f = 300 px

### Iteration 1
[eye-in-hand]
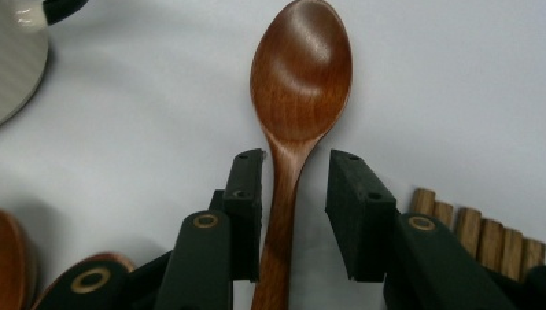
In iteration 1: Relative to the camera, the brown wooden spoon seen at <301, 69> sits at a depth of 0.111 m.

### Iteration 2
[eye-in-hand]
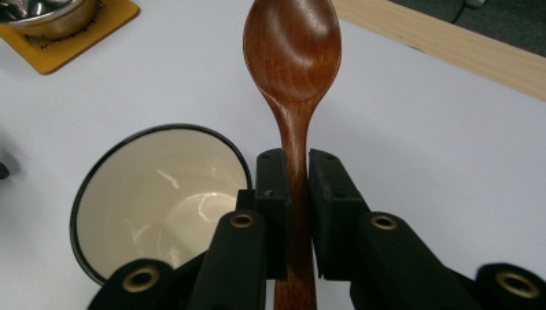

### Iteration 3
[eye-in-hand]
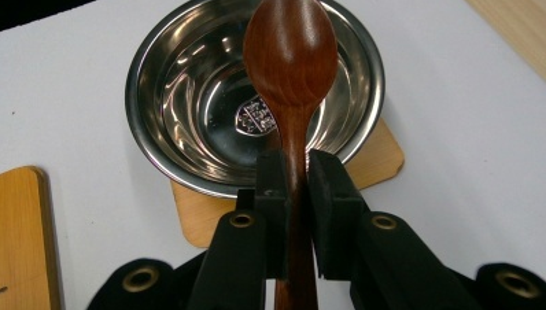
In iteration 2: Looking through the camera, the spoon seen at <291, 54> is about 0.105 m away.

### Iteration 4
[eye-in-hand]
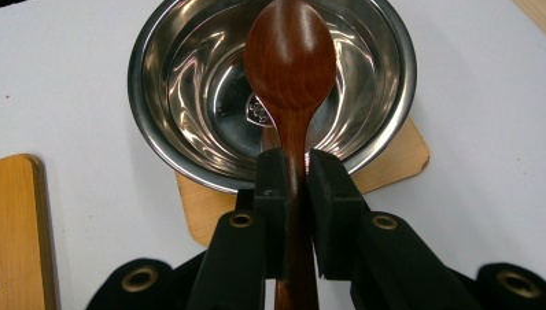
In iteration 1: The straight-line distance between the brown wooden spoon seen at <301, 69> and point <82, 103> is 0.100 m.
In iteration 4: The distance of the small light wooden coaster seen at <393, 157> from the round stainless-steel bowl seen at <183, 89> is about 0.124 m.
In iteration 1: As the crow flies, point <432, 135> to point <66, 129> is 0.159 m.
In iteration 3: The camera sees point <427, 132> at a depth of 0.194 m.
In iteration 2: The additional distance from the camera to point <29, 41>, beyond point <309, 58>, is 0.243 m.
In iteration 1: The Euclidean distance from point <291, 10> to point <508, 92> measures 0.104 m.
